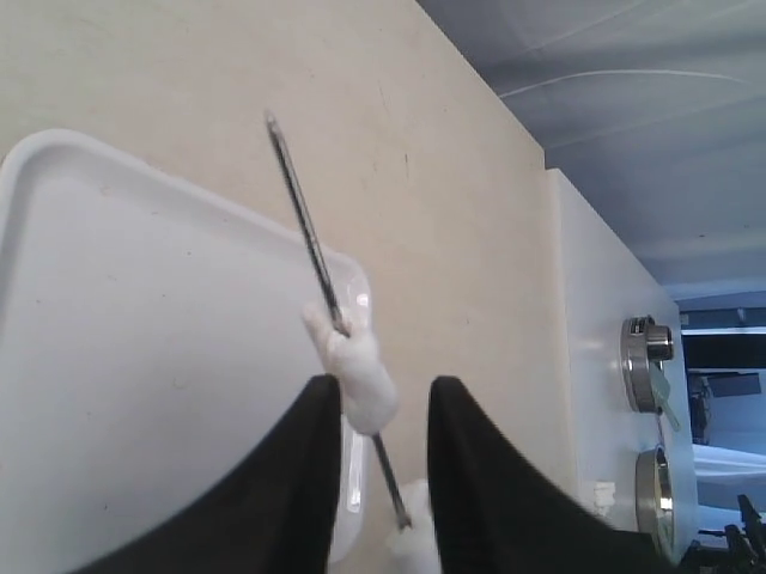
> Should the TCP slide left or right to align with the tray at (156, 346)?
left
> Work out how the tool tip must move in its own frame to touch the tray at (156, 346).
left by 11.0 cm, down by 6.6 cm, forward by 15.1 cm
